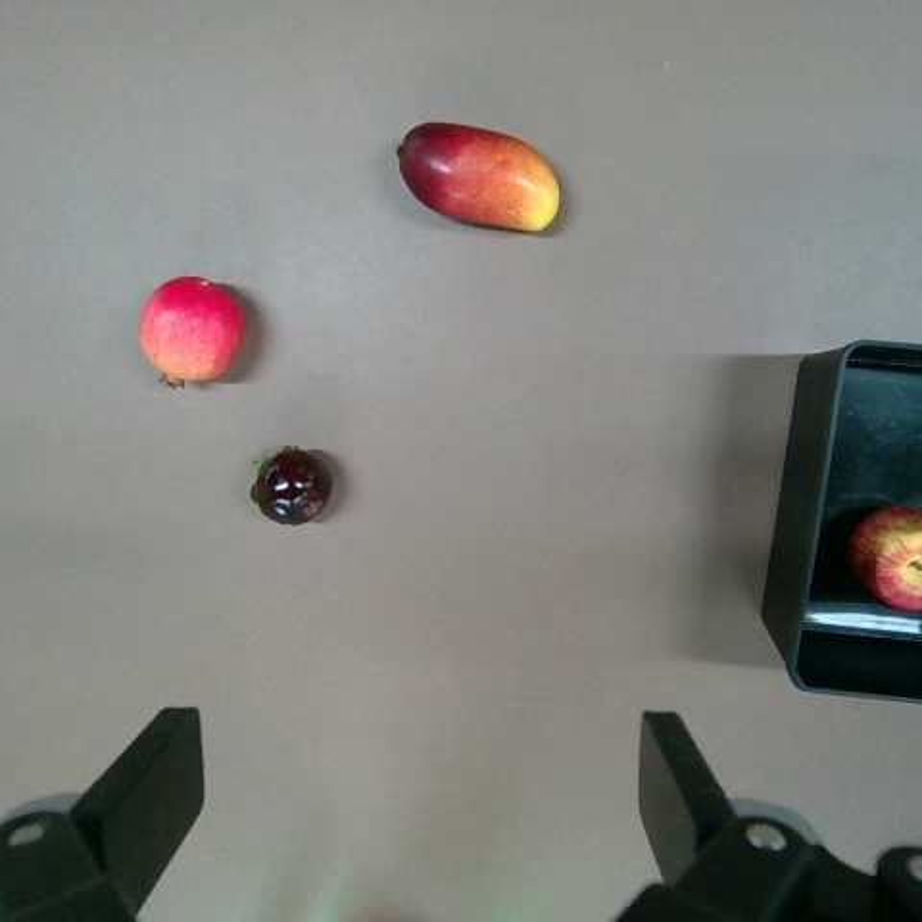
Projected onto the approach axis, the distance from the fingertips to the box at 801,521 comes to 36 cm.
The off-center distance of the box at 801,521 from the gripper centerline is 25 cm right.
